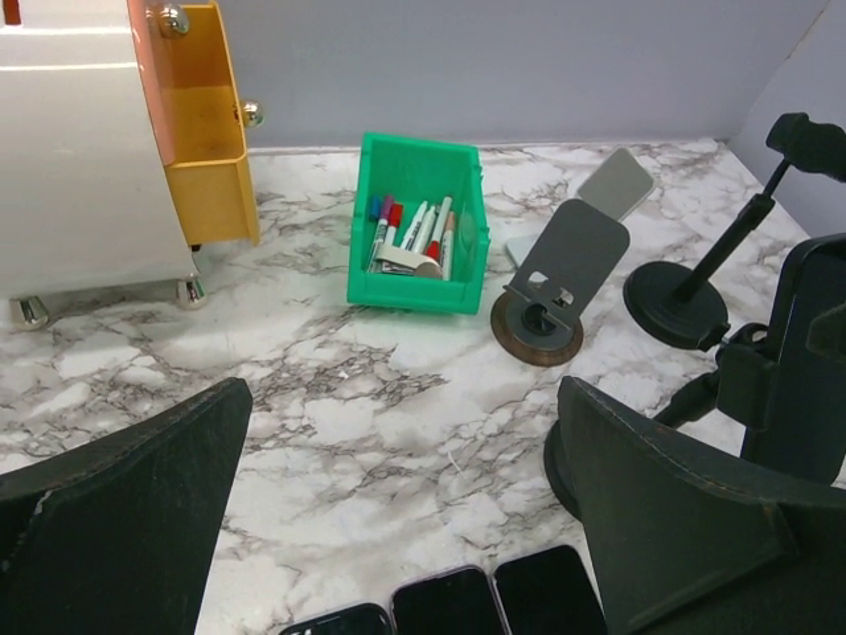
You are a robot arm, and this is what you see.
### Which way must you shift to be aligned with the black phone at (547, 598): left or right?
right

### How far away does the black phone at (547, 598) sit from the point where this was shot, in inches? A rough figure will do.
approx. 14 in

